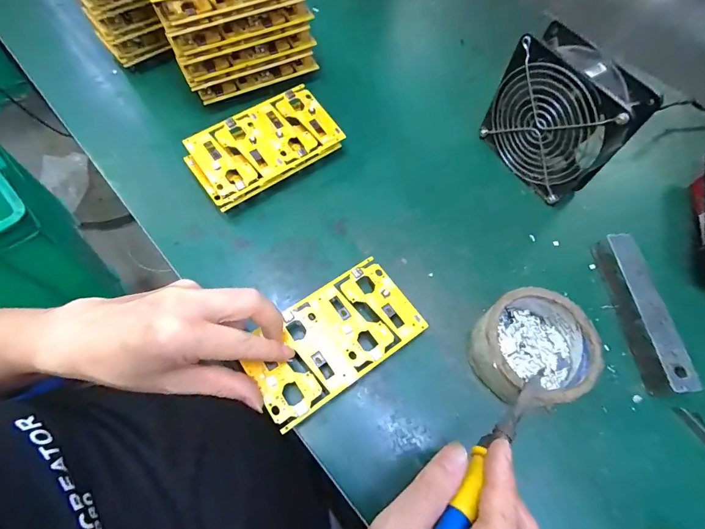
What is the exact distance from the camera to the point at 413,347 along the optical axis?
1.047 ft

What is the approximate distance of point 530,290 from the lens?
0.972 ft

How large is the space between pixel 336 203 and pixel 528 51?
0.707 feet

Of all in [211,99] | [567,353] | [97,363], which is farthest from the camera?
[211,99]

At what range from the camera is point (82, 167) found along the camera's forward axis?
116.4 cm

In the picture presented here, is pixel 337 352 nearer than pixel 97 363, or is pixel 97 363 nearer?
pixel 97 363

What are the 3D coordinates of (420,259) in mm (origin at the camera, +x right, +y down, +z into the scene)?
(64, -4, 356)

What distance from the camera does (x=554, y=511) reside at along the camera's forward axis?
0.872ft

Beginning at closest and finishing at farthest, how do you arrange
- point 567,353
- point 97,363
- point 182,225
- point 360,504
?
point 97,363 < point 360,504 < point 567,353 < point 182,225

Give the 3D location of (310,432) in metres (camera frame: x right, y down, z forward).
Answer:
(-0.033, 0.130, 0.287)

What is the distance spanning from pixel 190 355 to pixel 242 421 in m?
0.139

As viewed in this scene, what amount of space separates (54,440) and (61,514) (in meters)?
0.050

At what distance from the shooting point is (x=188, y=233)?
1.189 feet

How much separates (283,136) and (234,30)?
0.119m

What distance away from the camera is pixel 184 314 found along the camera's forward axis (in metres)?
0.232

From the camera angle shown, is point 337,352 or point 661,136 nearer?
point 337,352

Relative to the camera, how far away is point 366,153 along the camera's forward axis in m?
0.405

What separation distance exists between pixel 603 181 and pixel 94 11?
564mm

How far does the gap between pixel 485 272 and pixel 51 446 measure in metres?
0.357

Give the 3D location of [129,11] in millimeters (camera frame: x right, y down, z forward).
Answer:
(-237, -269, 395)

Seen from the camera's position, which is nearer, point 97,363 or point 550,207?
point 97,363

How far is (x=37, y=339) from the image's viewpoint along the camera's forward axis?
0.823ft

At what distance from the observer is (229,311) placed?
24.7 cm
